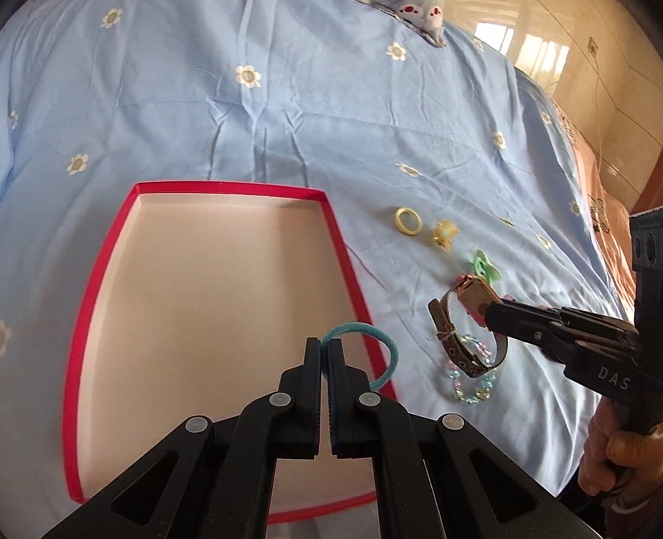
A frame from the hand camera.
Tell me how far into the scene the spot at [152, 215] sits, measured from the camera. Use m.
It's about 0.23 meters away.

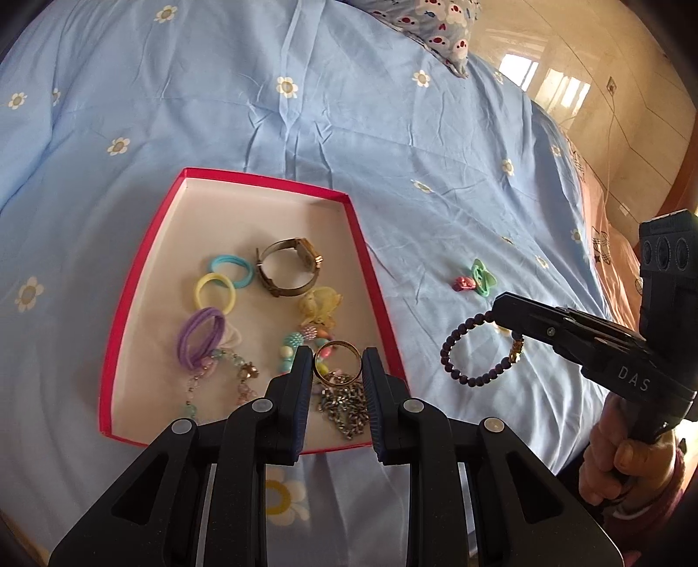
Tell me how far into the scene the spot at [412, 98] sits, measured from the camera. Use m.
It's about 0.48 meters away.

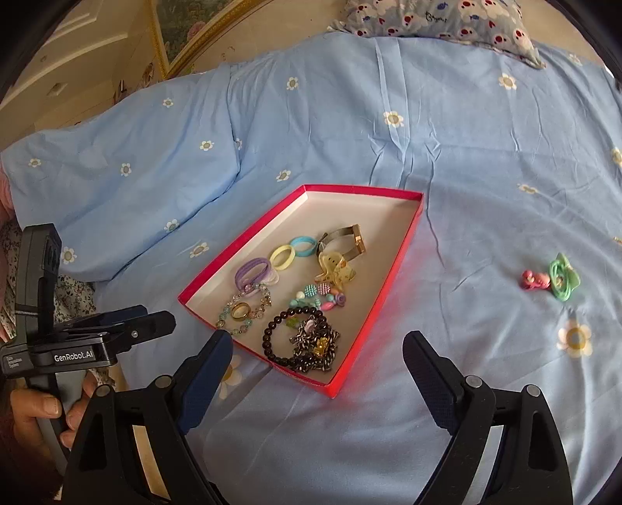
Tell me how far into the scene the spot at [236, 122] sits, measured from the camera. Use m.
It's about 0.72 meters away.

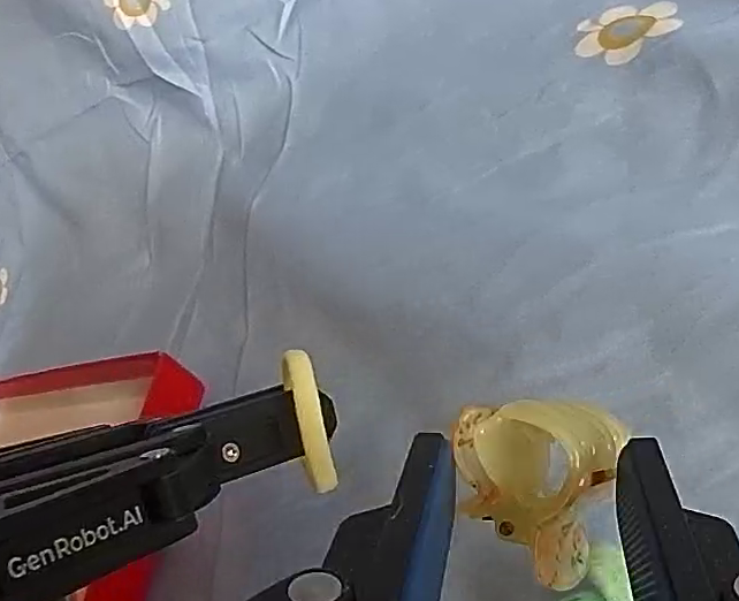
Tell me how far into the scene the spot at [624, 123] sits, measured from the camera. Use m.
It's about 0.23 meters away.

